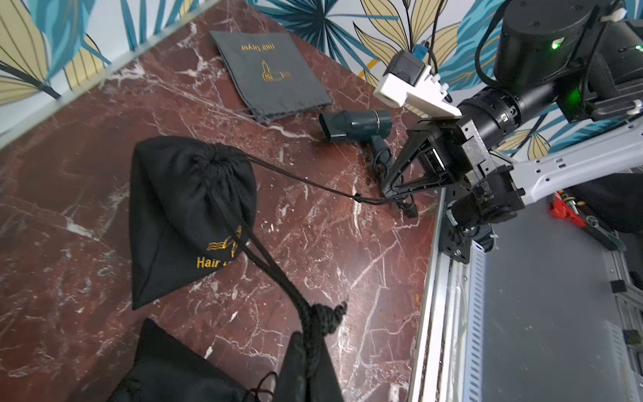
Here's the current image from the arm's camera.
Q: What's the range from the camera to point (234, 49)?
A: 57.5 cm
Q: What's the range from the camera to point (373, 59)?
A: 73.7 cm
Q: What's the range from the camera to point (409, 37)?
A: 66.4 cm
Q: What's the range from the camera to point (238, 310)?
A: 37.7 cm
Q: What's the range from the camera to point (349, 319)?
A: 43.5 cm
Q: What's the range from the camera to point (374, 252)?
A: 50.6 cm
